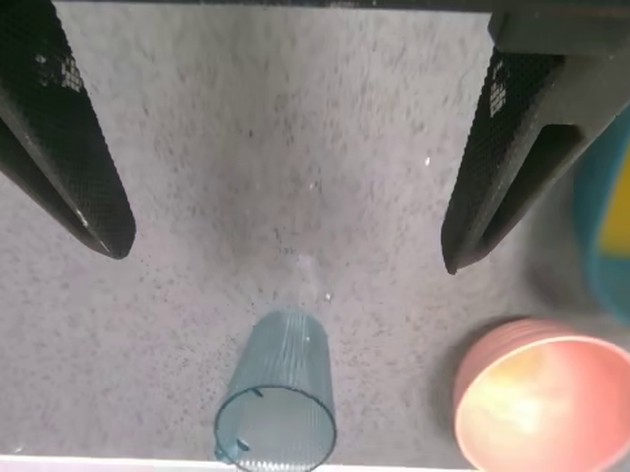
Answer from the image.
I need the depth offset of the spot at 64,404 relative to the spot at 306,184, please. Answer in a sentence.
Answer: It's 9.0cm farther away.
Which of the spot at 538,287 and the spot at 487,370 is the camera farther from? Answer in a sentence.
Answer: The spot at 538,287 is the farther one.
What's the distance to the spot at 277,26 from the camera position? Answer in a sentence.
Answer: The spot at 277,26 sits about 29.7cm away.
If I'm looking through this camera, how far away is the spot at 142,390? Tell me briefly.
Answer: Maybe 41.9cm.
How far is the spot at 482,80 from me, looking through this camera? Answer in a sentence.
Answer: I'd say 30.5cm.
